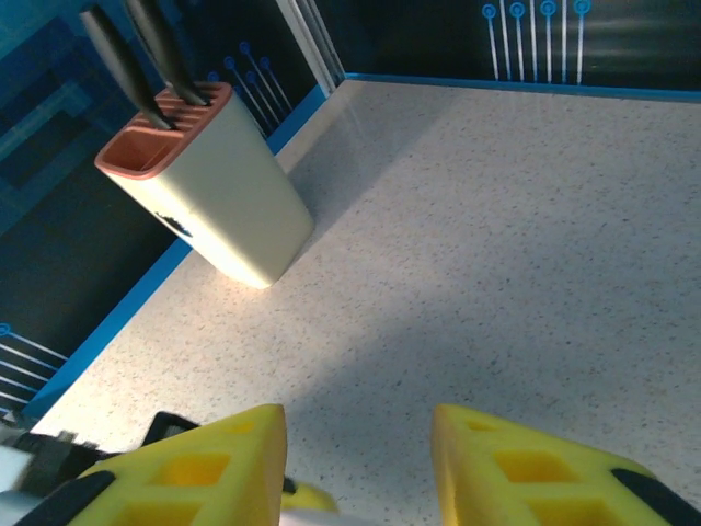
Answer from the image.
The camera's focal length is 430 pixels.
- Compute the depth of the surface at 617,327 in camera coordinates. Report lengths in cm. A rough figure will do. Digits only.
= 35
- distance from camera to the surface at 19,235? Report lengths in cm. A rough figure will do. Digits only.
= 53
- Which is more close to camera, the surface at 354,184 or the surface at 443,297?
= surface at 443,297
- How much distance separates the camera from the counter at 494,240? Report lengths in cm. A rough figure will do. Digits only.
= 44
